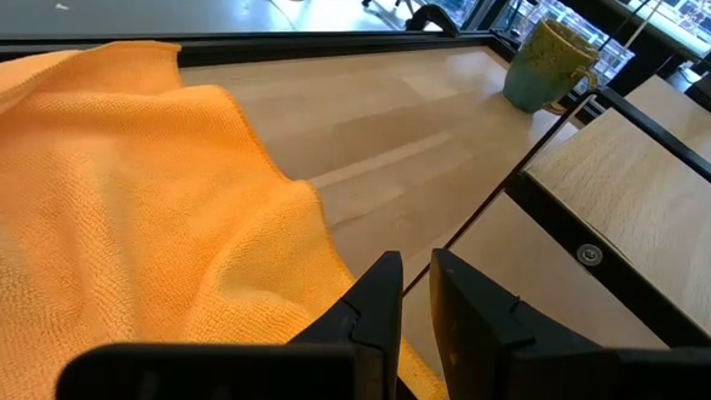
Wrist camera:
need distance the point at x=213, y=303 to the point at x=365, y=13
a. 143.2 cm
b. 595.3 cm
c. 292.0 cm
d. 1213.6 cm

c

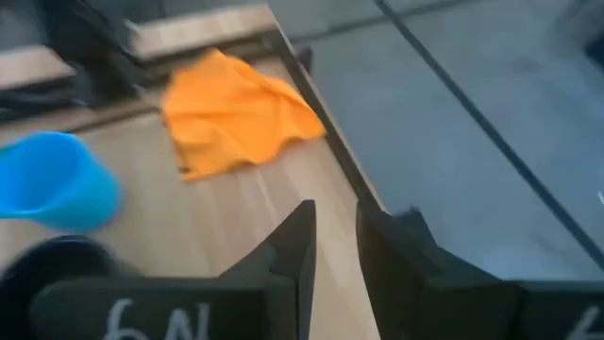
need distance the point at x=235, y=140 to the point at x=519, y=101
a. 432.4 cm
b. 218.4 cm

b

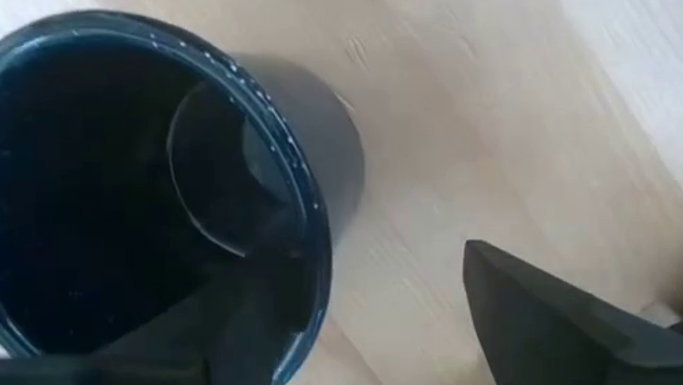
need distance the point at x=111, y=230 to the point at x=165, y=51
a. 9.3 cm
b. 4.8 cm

a

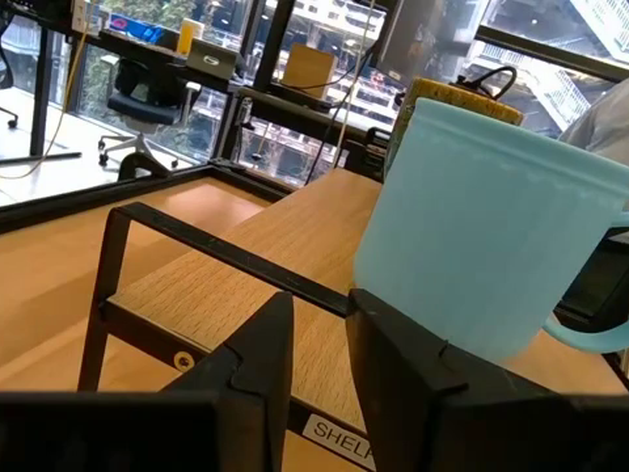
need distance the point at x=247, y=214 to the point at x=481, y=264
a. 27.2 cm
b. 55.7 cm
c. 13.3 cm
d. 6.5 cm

b

